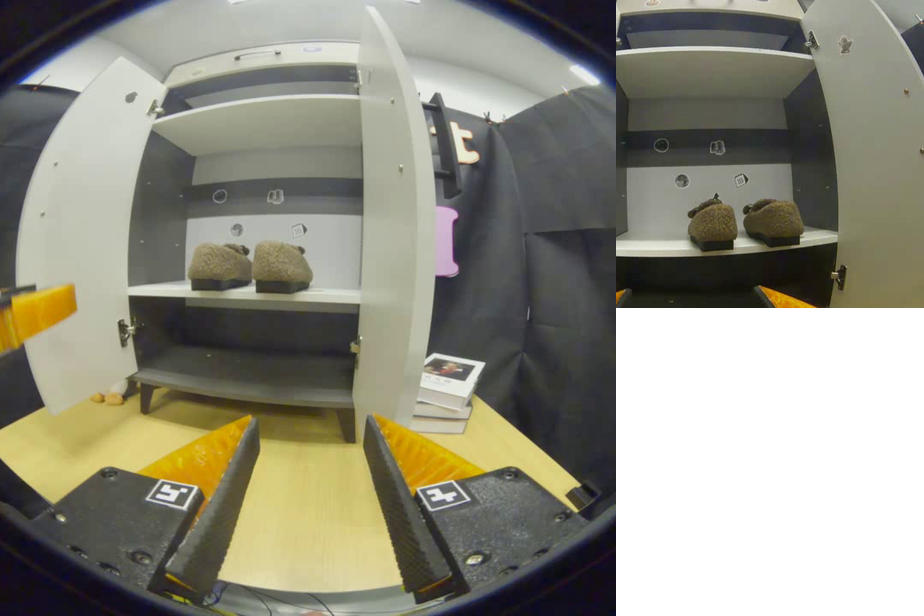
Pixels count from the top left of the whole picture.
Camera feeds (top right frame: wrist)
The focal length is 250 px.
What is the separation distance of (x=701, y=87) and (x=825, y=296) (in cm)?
67.7

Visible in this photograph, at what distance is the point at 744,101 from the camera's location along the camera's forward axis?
799 millimetres

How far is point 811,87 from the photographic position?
0.633 m

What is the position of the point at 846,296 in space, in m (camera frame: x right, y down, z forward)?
(0.164, 0.285, 0.382)

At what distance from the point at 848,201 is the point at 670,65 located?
19.74 inches

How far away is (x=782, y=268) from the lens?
637 millimetres

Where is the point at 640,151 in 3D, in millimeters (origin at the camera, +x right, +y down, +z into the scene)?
(-371, -16, 649)

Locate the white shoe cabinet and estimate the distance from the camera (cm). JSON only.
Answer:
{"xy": [709, 72], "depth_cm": 58.2}

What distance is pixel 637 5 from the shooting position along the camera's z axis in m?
0.448

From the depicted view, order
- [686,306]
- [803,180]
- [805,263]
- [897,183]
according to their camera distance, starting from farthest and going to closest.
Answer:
[803,180] > [805,263] > [686,306] > [897,183]

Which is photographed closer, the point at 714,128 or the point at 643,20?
the point at 643,20

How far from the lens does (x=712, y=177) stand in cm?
71.1

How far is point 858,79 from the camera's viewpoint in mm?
420

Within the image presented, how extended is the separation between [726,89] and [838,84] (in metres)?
0.344

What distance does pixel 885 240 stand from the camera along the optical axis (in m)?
0.335

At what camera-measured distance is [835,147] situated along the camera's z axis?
50.6 centimetres

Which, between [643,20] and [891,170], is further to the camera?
[643,20]

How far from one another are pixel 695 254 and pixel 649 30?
64.1cm
